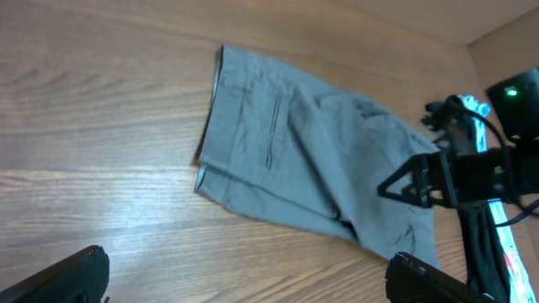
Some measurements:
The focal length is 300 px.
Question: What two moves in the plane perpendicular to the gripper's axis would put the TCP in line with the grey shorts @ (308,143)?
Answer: Right: 9.6 centimetres, down: 11.9 centimetres

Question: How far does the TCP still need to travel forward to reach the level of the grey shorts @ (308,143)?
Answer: Roughly 37.6 centimetres

